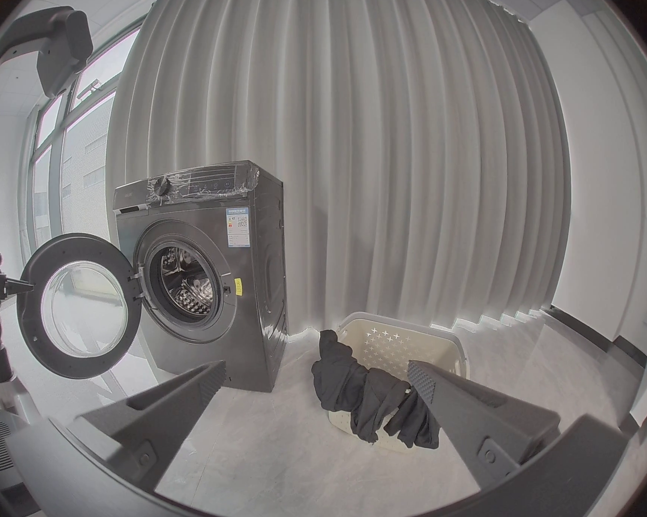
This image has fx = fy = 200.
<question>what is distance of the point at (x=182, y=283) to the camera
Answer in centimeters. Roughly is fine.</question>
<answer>85 centimetres.</answer>
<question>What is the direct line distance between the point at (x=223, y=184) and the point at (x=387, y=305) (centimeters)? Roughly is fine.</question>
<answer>97 centimetres.</answer>
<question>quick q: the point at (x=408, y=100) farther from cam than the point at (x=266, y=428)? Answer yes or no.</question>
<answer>Yes.</answer>
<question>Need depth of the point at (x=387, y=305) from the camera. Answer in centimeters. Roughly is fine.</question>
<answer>105 centimetres.</answer>
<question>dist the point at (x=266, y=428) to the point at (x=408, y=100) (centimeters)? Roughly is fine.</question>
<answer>154 centimetres.</answer>
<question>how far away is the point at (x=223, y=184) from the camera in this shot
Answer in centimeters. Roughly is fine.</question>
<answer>47 centimetres.</answer>
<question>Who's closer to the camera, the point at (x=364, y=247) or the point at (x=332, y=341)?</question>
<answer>The point at (x=332, y=341).</answer>
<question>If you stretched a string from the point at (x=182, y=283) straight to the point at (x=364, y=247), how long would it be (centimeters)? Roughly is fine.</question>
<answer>95 centimetres.</answer>
